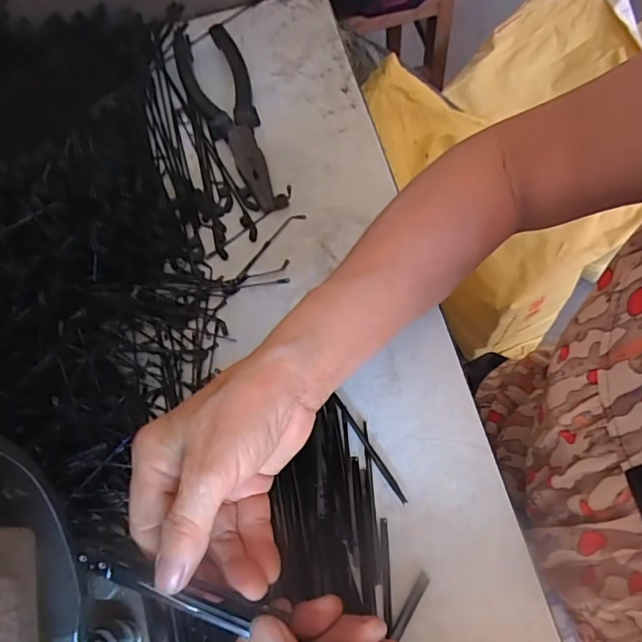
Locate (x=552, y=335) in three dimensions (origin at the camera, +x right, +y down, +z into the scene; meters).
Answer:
(0.517, 0.038, 1.073)

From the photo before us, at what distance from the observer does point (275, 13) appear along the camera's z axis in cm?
50.0

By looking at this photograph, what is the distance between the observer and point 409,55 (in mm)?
1147

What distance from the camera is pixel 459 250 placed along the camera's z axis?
0.962 feet

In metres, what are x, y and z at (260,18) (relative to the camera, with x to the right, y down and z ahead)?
(-0.053, -0.268, 0.496)

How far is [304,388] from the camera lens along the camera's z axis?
238 millimetres

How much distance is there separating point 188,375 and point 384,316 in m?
0.154

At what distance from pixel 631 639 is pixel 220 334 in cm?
29.8

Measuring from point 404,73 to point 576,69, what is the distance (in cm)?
41.5

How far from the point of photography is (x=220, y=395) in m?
0.222

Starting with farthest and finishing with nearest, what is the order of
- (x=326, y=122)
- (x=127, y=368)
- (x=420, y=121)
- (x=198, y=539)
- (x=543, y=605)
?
(x=420, y=121) → (x=326, y=122) → (x=127, y=368) → (x=543, y=605) → (x=198, y=539)

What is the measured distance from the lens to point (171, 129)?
1.474 feet

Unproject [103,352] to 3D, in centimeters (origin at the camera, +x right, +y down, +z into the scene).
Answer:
(-14.3, 2.4, 33.8)

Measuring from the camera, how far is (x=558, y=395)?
0.887 ft

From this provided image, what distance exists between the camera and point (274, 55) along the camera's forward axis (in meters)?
0.469

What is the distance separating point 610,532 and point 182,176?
1.285ft

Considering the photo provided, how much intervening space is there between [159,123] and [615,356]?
0.410m

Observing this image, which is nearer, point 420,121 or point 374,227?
point 374,227

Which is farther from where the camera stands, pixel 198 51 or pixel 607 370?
pixel 198 51

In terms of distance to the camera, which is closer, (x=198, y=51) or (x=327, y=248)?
(x=327, y=248)

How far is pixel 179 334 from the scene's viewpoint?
0.361m

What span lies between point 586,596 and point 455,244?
206 millimetres

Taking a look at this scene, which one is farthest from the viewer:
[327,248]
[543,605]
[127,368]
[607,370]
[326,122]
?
[326,122]
